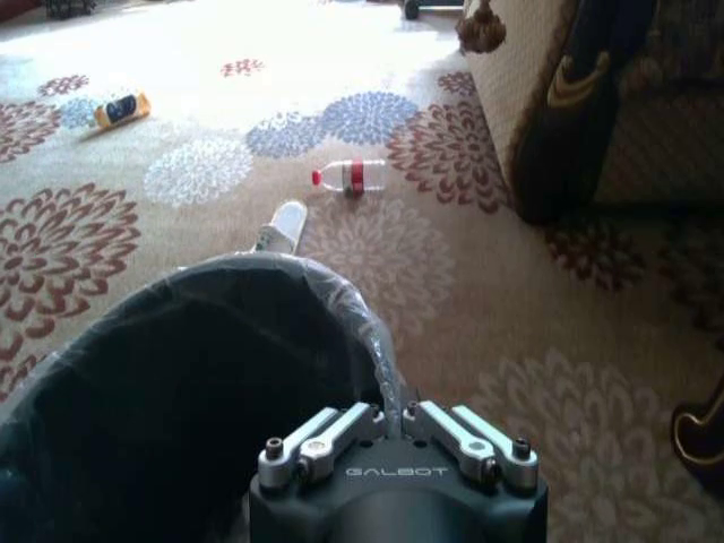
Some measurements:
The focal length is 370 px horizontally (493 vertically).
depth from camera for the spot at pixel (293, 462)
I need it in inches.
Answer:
4.9
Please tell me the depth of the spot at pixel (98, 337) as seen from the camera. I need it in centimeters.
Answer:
22.4
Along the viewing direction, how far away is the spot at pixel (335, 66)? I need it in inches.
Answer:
66.3
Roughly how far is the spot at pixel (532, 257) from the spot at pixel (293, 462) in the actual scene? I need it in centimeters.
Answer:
83.1
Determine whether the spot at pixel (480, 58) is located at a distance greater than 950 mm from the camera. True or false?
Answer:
True
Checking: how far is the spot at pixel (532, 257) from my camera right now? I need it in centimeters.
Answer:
84.5
